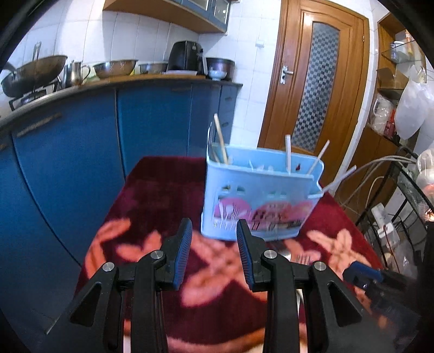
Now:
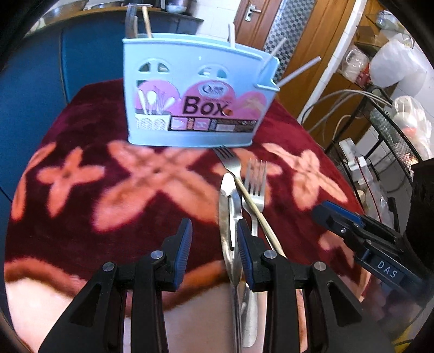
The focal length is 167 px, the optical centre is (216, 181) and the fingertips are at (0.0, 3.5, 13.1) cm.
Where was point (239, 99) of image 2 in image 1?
[293, 208]
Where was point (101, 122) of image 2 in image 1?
[171, 207]
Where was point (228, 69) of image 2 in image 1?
[288, 190]
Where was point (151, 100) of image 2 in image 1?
[229, 210]
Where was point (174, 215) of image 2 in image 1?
[244, 297]
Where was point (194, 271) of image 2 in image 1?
[255, 332]
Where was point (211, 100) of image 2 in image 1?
[273, 212]
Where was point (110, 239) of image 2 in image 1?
[196, 313]
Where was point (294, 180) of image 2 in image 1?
[329, 263]
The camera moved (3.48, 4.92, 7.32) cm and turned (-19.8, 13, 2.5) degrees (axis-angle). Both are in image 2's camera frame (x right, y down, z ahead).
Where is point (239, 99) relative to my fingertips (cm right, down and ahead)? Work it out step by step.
Match in image 1: (293, 208)
Lens distortion: too large to triangulate
Depth by eye: about 18.1 cm
Right of the camera: about 2.7 cm
Down from the camera: about -9.7 cm
Offset = (right, down, depth) - fingertips = (2.7, -9.7, 18.1) - (0.0, 3.5, 13.1) = (2.7, -13.2, 5.0) cm
Would closing now pinch that exact spot? no
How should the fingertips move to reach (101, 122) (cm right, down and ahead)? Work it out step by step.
Match in image 1: (171, 207)
Lens distortion: too large to triangulate
Depth by eye: about 21.1 cm
Right of the camera: about -18.8 cm
Down from the camera: about -9.5 cm
Offset = (right, down, depth) - fingertips = (-18.8, -9.5, 21.1) - (0.0, 3.5, 13.1) = (-18.8, -13.0, 8.0) cm
Would closing now pinch that exact spot? no
